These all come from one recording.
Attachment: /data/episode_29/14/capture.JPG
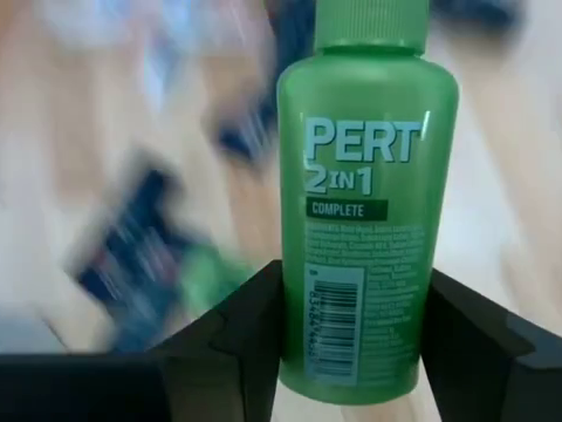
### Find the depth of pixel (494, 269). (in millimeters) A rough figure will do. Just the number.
223

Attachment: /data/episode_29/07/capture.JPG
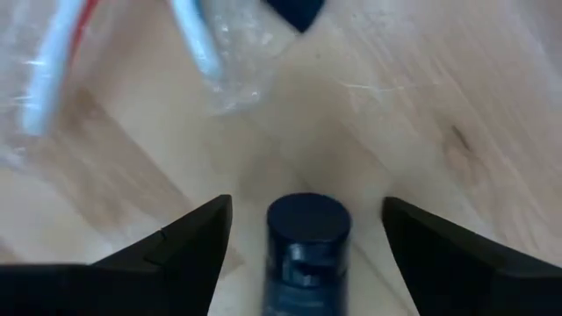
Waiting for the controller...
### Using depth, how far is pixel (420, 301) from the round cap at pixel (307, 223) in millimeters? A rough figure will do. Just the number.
40

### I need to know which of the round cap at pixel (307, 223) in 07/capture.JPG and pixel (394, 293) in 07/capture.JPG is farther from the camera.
pixel (394, 293) in 07/capture.JPG

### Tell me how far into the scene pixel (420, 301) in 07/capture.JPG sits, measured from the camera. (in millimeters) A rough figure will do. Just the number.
83

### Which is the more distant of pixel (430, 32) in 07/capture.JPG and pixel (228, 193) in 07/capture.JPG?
pixel (228, 193) in 07/capture.JPG

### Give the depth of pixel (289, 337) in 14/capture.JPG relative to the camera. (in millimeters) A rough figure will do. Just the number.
89

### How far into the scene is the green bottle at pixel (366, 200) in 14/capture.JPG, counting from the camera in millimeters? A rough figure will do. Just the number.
75

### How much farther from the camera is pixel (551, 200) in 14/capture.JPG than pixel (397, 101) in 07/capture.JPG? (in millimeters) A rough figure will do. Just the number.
129

